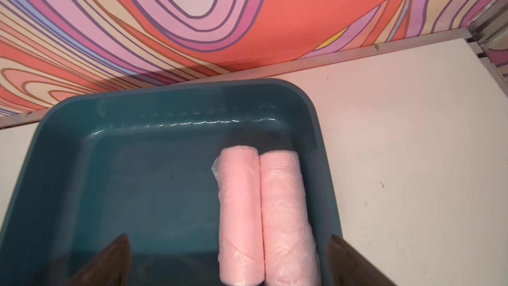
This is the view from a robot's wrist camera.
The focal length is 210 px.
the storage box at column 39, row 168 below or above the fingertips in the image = Above
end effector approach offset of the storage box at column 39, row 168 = 15.6cm
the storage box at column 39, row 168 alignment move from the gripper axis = Left by 25.0cm, down by 7.6cm
